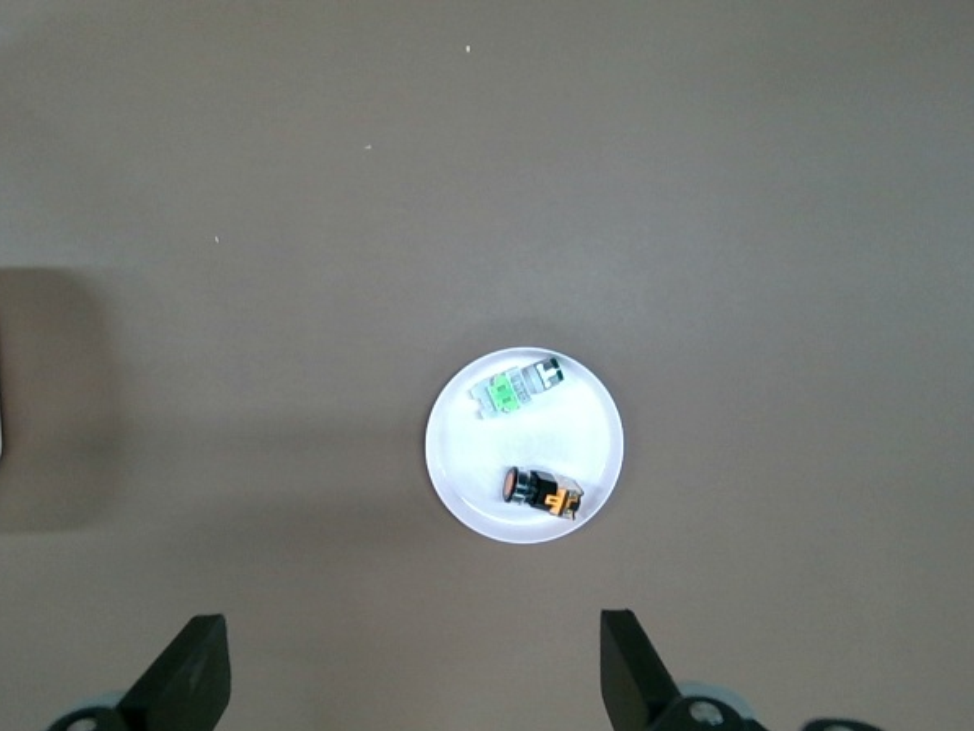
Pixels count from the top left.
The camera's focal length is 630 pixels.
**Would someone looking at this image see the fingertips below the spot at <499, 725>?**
No.

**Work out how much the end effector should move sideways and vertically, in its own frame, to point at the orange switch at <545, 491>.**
To center the orange switch at <545, 491> on the tool axis, the gripper moves 9.6cm to the right and 7.6cm down.

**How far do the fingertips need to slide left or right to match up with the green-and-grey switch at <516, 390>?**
For the green-and-grey switch at <516, 390>: 7.0cm to the right.

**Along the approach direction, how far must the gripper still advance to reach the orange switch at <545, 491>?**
40.3cm forward.

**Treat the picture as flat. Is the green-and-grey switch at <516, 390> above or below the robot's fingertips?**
The green-and-grey switch at <516, 390> appears above the robot's fingertips in the picture.

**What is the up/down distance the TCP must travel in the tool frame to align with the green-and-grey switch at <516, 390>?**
Around 1.5cm up, I think.

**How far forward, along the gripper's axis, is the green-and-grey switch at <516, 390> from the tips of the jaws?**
About 41.3cm, forward only.

